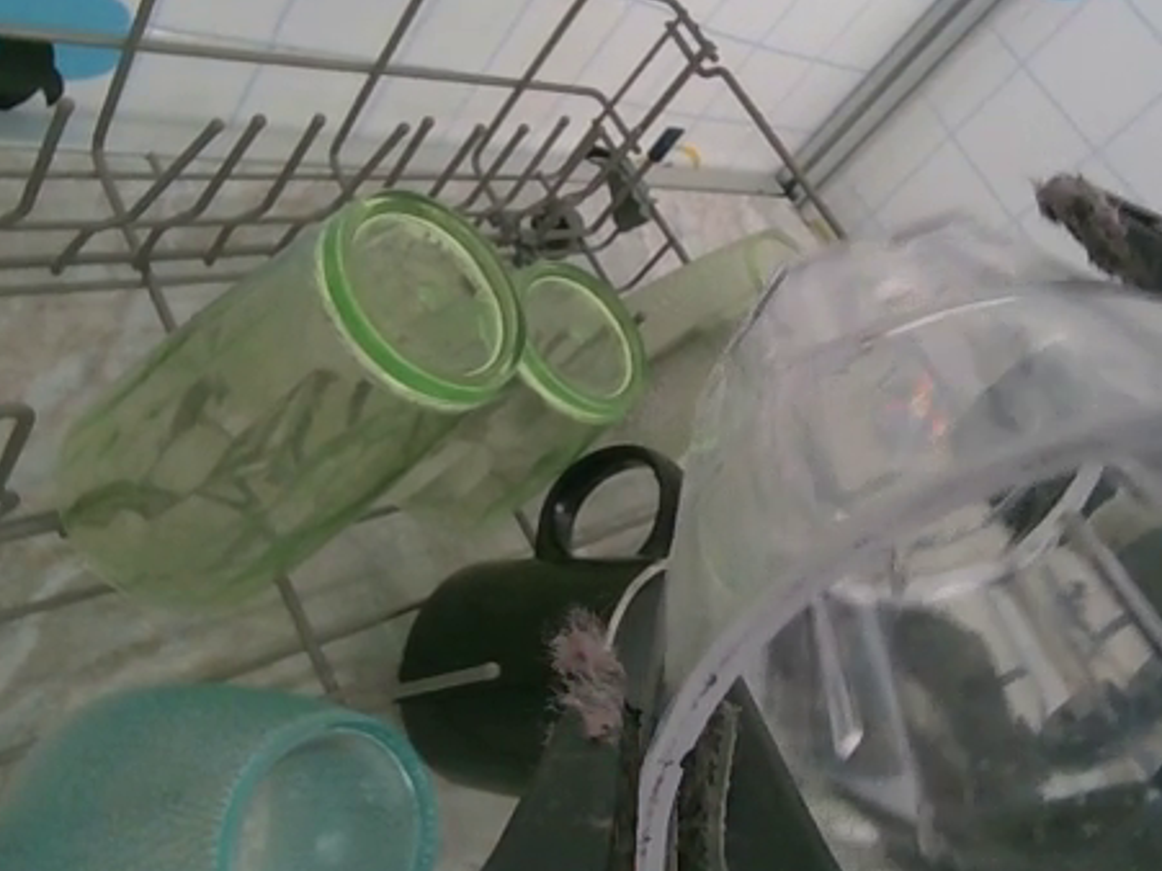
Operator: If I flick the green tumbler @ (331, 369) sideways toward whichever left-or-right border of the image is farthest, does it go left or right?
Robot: Right.
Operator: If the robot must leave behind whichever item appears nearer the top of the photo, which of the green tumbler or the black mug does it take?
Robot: The black mug.
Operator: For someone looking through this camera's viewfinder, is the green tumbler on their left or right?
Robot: Left.
